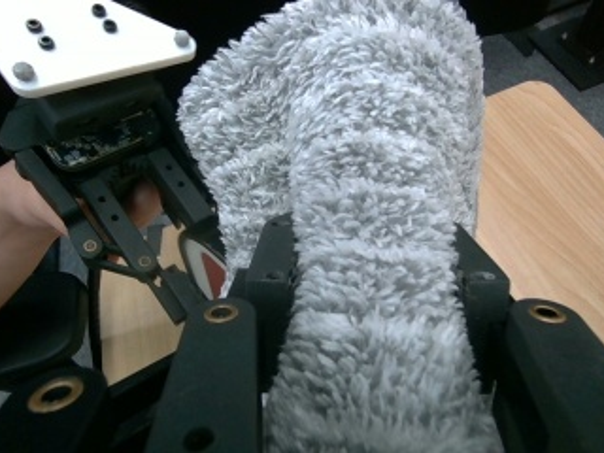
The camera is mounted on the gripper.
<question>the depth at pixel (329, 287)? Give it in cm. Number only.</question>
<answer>8.1</answer>
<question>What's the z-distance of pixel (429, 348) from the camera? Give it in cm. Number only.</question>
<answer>7.4</answer>
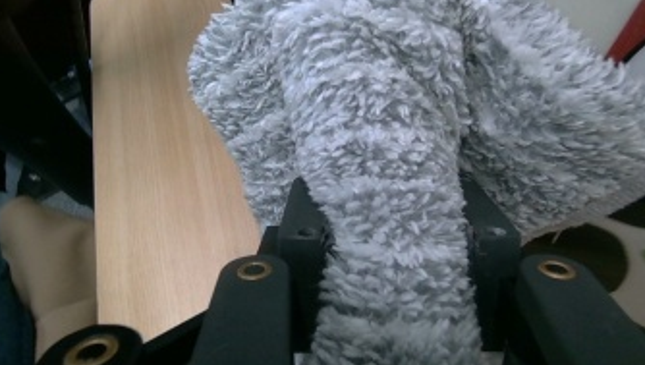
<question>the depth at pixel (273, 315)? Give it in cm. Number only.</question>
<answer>6.2</answer>
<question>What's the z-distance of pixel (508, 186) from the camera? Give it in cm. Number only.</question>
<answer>9.5</answer>
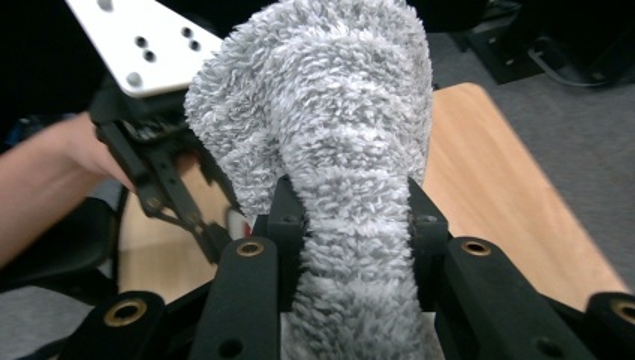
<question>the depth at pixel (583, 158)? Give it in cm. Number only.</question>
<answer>115.5</answer>
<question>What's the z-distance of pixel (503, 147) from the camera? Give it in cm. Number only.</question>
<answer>47.8</answer>
